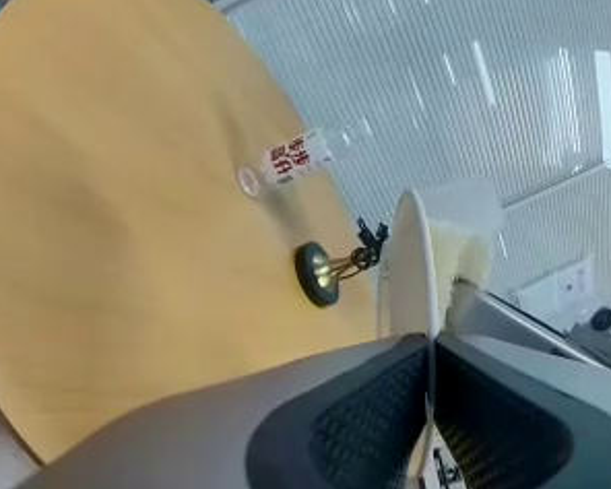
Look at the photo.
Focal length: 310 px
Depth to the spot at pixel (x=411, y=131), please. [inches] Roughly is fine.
38in

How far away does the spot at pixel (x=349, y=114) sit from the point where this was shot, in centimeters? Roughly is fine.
96cm

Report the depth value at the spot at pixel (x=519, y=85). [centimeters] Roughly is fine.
79cm

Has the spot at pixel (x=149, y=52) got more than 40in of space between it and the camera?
nope

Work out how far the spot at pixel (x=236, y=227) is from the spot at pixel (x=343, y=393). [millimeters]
421mm

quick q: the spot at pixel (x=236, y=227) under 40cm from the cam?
nope

